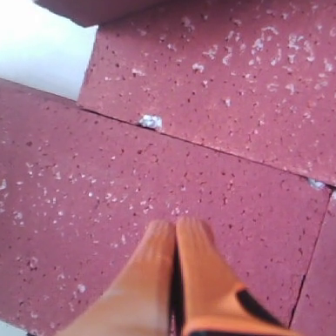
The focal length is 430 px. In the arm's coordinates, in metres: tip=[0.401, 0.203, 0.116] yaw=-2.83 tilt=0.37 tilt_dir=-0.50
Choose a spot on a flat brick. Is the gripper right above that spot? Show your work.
Flat brick: pixel (77, 208)
Spot straight below the gripper: (221, 190)
Gap right in the picture ≈ -0.070 m
Gap up in the picture ≈ -0.013 m
Picture right, in the arm's axes = (cos(yaw), sin(yaw)) = (cos(-2.83), sin(-2.83)) = (-0.952, -0.307)
Picture up, in the arm's axes = (-sin(yaw), cos(yaw)) = (0.307, -0.952)
Move = gap right × picture right + gap up × picture up = -0.070 × (-0.952, -0.307) + (-0.013) × (0.307, -0.952) = (0.063, 0.034) m
New position = tip + move = (0.401, 0.203) + (0.063, 0.034) = (0.464, 0.237) m
Distance to move = √(0.063² + 0.034²) = 0.072 m
Lined up (within 0.02 m)? 0.072 ≥ 0.02, so no
